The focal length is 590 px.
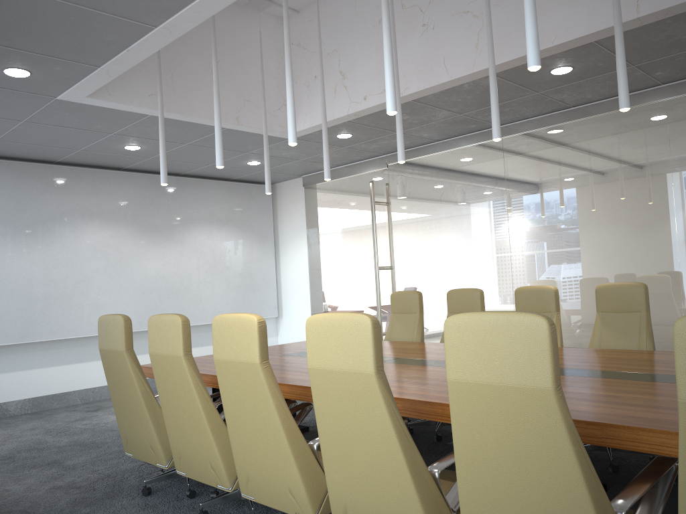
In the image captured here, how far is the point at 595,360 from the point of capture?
417 cm

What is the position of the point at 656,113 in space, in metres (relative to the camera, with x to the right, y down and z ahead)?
(3.47, -1.59, 6.59)

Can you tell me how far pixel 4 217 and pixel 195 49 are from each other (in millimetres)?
3596

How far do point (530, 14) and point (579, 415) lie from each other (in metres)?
2.07

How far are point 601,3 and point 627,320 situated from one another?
266cm

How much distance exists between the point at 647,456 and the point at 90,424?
6.03m

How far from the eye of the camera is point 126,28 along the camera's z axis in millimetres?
4377

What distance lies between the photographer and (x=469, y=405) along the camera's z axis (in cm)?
224

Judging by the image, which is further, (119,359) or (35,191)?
(35,191)

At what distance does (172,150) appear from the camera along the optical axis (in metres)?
8.25

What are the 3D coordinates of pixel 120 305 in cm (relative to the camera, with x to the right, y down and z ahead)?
(-336, 73, 897)

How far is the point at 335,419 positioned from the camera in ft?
9.20

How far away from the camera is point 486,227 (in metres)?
8.10

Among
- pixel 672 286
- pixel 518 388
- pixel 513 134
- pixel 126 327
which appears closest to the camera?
pixel 518 388

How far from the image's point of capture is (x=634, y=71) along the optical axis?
5.99 m

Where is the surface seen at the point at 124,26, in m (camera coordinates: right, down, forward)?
(-1.60, -1.69, 4.34)

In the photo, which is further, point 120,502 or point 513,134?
point 513,134

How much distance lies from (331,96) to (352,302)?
3887mm

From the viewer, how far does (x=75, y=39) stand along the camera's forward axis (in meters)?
4.52

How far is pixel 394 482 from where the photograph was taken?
8.67 feet

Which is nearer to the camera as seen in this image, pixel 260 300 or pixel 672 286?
pixel 672 286

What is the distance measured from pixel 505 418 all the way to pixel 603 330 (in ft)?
11.6

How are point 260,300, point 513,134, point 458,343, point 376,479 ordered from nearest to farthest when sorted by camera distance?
point 458,343 → point 376,479 → point 513,134 → point 260,300
